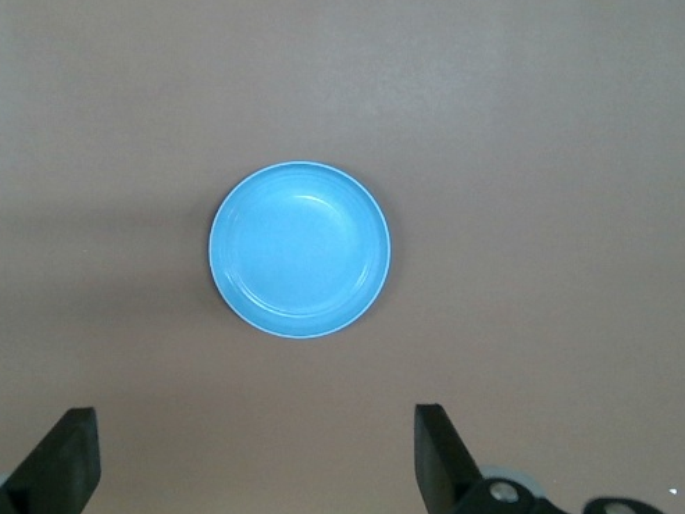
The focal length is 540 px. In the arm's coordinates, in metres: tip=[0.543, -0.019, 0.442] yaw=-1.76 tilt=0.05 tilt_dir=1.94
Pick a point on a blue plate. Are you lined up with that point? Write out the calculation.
Blue plate: pixel (300, 232)
Spot straight below the gripper: (296, 215)
Gap right in the image ≈ 0.004 m
Gap up in the image ≈ -0.020 m
Image right, in the arm's axes = (cos(yaw), sin(yaw)) = (cos(-1.76), sin(-1.76)) = (-0.188, -0.982)
Image up, in the arm's axes = (-sin(yaw), cos(yaw)) = (0.982, -0.188)
Move = gap right × image right + gap up × image up = 0.004 × (-0.188, -0.982) + (-0.020) × (0.982, -0.188) = (-0.020, 0.000) m
Target = tip + move = (0.543, -0.019) + (-0.020, 0.000) = (0.523, -0.019) m
Distance to move = √((-0.020)² + 0.000²) = 0.02000 m
Lined up (within 0.02 m)? 0.02000 ≥ 0.02, so no
